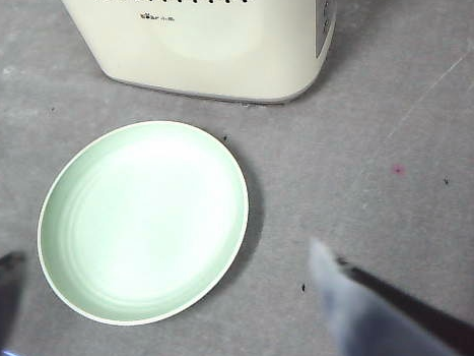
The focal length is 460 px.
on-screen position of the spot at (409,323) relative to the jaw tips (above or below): below
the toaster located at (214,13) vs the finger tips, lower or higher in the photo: higher
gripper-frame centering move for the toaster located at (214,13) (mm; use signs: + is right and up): (32, 58)
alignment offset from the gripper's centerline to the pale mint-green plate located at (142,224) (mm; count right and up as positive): (-30, -130)
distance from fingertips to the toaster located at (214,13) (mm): 277
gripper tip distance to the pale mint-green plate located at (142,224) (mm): 302
